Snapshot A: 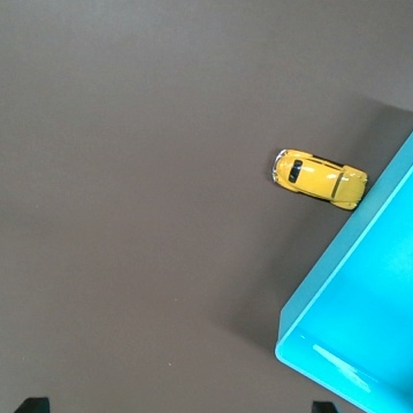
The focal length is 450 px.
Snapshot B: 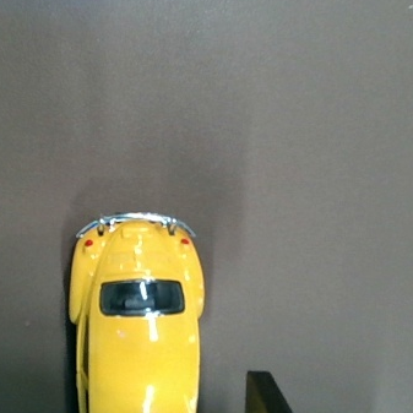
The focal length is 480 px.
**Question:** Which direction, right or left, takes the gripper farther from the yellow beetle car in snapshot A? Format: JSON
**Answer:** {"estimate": "left"}

